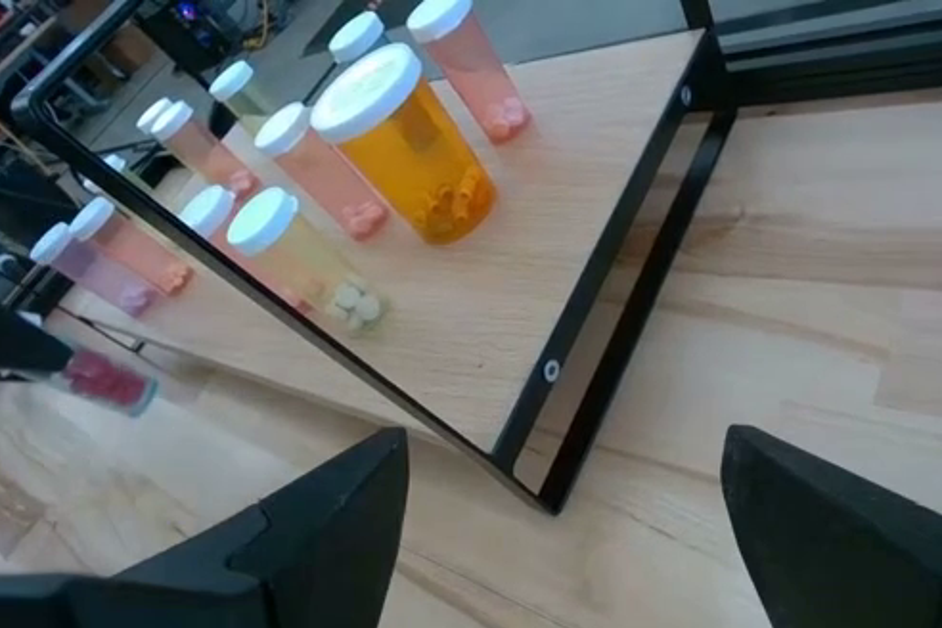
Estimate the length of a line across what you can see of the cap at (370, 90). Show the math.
Real span ≈ 3.8 cm
Endpoints: (321, 133), (412, 54)
Span in pixels = sqrt((412 - 321)^2 + (133 - 54)^2) = 121 px
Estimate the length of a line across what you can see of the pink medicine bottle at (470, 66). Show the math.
Real span ≈ 1.9 cm
Endpoints: (450, 83), (493, 50)
Span in pixels = sqrt((493 - 450)^2 + (83 - 50)^2) = 54 px
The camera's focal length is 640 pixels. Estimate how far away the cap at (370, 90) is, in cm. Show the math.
Distance from the camera = focal length * real span / span in pixels = 640 * 3.8 / 121 = 20.1 cm
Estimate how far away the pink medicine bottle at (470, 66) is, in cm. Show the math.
Distance from the camera = focal length * real span / span in pixels = 640 * 1.9 / 54 = 22.5 cm
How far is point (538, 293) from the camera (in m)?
0.19
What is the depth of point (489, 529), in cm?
23.2
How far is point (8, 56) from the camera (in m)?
1.73
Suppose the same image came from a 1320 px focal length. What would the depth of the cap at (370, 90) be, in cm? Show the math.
Distance from the camera = focal length * real span / span in pixels = 1320 * 3.8 / 121 = 41.5 cm
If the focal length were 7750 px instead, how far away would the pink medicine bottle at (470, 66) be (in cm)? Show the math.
Distance from the camera = focal length * real span / span in pixels = 7750 * 1.9 / 54 = 272.7 cm
